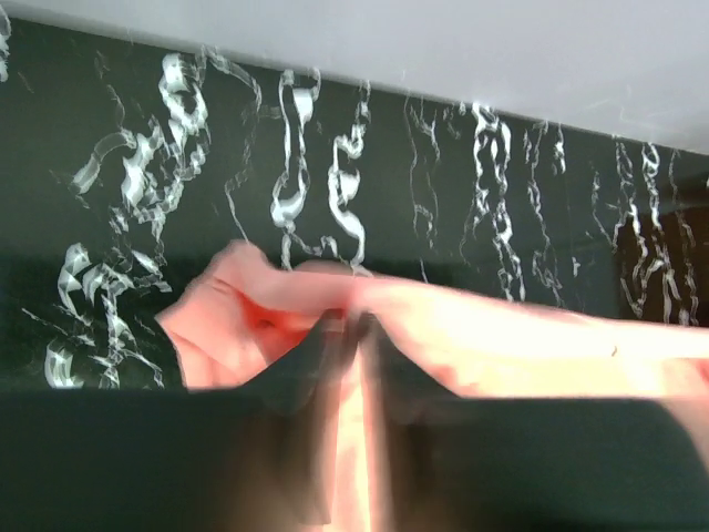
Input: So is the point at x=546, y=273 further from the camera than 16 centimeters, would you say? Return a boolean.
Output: True
